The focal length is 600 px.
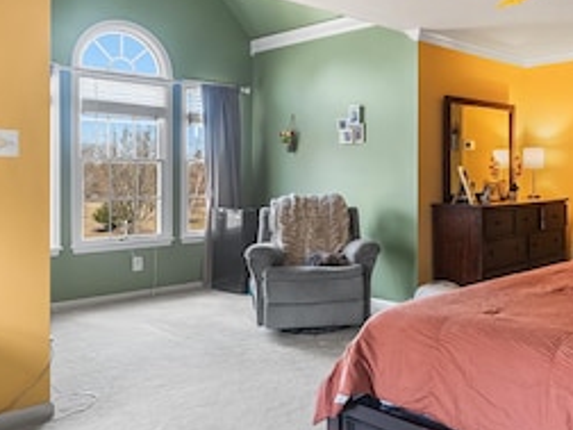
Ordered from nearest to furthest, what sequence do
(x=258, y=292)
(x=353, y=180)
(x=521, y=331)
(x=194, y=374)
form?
(x=521, y=331)
(x=194, y=374)
(x=258, y=292)
(x=353, y=180)

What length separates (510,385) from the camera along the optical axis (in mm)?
1742

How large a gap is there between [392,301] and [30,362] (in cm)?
308

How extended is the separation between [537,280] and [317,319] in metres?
2.39

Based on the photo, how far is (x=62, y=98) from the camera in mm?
5980

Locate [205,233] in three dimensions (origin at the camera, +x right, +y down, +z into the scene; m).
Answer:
(-0.80, 0.17, 6.85)

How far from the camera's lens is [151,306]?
609 centimetres

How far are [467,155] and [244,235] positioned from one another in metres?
2.44

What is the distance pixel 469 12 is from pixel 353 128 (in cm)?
169

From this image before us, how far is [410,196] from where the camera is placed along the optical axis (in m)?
5.34

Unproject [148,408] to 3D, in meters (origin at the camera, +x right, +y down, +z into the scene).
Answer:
(-0.68, 1.01, 3.52)

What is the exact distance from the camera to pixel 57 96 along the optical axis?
5940 mm

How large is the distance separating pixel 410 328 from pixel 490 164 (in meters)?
4.29

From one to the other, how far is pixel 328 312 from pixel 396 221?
46.7 inches

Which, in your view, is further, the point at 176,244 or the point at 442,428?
the point at 176,244

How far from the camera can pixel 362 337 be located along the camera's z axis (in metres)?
2.26

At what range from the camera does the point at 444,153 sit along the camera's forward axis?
5.47 m

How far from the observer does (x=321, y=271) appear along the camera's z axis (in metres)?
4.77

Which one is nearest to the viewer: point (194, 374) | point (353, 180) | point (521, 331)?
point (521, 331)

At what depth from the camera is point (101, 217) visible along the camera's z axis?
633 centimetres

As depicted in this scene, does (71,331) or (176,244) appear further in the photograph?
(176,244)

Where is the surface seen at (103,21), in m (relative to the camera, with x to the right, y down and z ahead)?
(-1.70, -1.89, 6.12)

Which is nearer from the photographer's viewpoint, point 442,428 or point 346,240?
point 442,428
